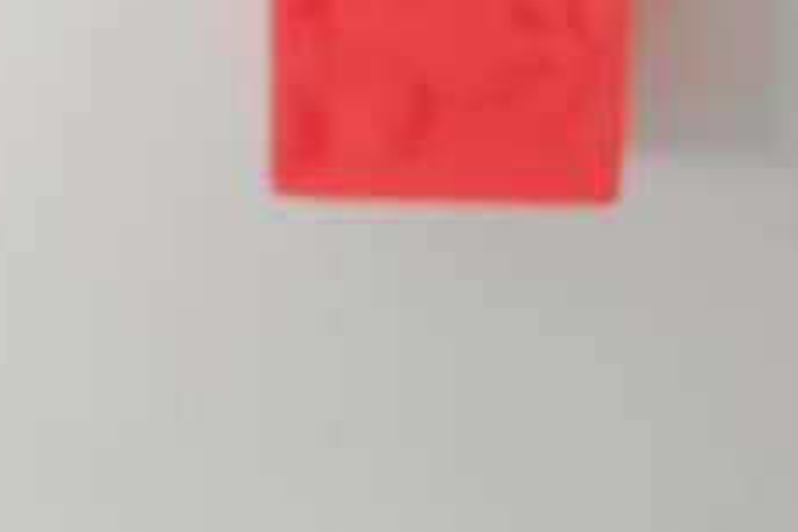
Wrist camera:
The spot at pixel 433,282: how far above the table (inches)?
Its height is 0.0 inches.
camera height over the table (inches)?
It's 12.2 inches up.
